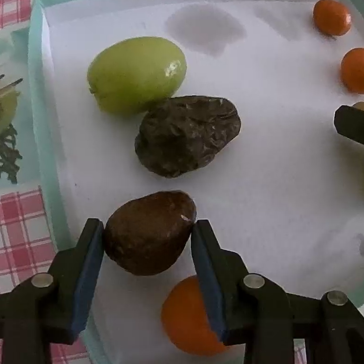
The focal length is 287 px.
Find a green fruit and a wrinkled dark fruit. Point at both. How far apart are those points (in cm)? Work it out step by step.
Green fruit: pixel (137, 74), depth ~ 12.9 cm
Wrinkled dark fruit: pixel (188, 136), depth ~ 12.2 cm
Offset across the image ~ 3.6 cm
Depth offset = 12.9 - 12.2 = 0.7 cm
Straight-line distance = sqrt(offset across the image**2 + depth offset**2) = sqrt(3.6**2 + 0.7**2) = 3.7 cm
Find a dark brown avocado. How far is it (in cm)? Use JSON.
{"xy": [150, 232], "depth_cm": 10.7}
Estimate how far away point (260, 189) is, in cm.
14.7
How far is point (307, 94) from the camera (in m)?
0.171
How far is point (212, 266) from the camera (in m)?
0.082
